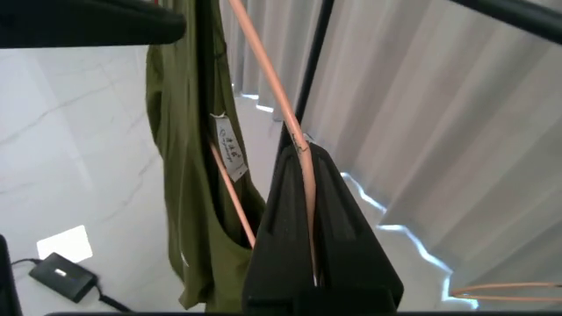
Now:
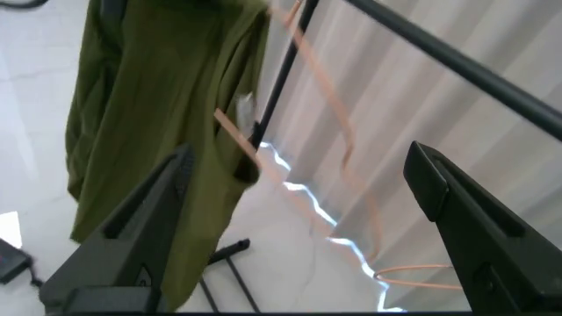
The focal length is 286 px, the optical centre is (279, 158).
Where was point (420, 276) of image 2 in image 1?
[489, 260]
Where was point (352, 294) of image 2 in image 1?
[412, 283]
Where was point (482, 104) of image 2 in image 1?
[552, 59]
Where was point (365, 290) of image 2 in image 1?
[426, 277]
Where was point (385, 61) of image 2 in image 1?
[422, 27]
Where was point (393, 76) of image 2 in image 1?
[434, 43]
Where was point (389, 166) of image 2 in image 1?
[439, 144]
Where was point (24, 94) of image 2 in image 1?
[68, 121]
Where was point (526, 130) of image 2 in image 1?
out of view
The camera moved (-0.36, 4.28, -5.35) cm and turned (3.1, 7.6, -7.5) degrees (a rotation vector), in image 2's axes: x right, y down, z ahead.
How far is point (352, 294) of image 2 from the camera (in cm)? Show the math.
Match in image 1: (412, 283)
Lens distortion: small
Corrected for the turn = (412, 283) rotated by (-3.1, -7.6, 7.5) degrees = (354, 309)
Disparity in y = 309 - 294 = 15 px
Pixels from centre = 309 - 158 = 151 px
Depth = (focal length · move down - pixels from centre · move ahead) / disparity = (286 · 4.28 - 151 · (-5.35)) / 15 = (1224.08 - (-807.85)) / 15 = 2031.93 / 15 = 135.5 cm
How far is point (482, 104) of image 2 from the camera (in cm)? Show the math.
Match in image 1: (552, 59)
Lens distortion: small
Corrected for the turn = (552, 59) rotated by (-3.1, -7.6, 7.5) degrees = (493, 115)
Disparity in x = 493 - 482 = 11 px
Pixels from centre = 493 - 279 = 214 px
Depth = (focal length · move right - pixels from centre · move ahead) / disparity = (286 · (-0.36) - 214 · (-5.35)) / 11 = (-102.96 - (-1144.9)) / 11 = 1041.94 / 11 = 94.7 cm
